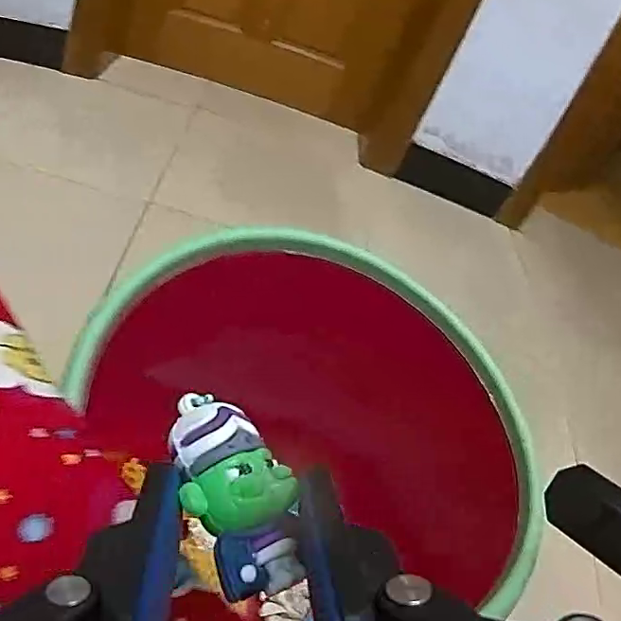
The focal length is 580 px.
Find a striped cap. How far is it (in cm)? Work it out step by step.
Location: (208, 430)
Endpoints: (170, 444), (243, 412)
Span in pixels = sqrt((243 - 170)^2 + (444 - 412)^2) = 80 px
True span: about 1.7 cm
Distance from the camera = focal length * true span / span in pixels = 580 * 1.7 / 80 = 12.3 cm
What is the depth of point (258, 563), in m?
0.113
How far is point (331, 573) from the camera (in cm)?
8.3
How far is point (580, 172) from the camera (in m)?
2.009
